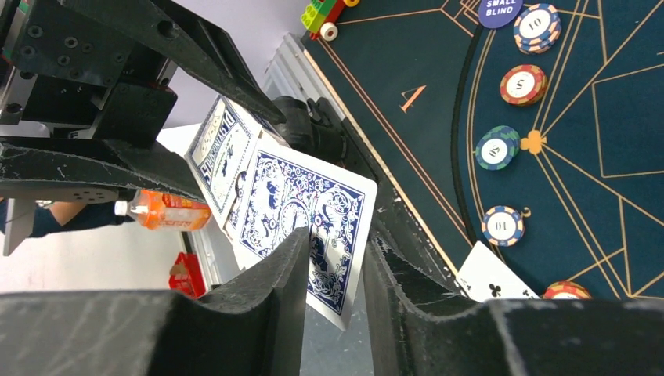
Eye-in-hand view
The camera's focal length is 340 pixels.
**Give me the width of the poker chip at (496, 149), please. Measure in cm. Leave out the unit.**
4.8

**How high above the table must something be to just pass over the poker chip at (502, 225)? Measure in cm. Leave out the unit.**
1.7

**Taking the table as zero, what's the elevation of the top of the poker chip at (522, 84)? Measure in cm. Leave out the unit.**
1.6

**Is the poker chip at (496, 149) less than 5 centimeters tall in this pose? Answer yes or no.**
Yes

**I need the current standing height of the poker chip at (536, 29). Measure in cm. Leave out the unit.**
1.7

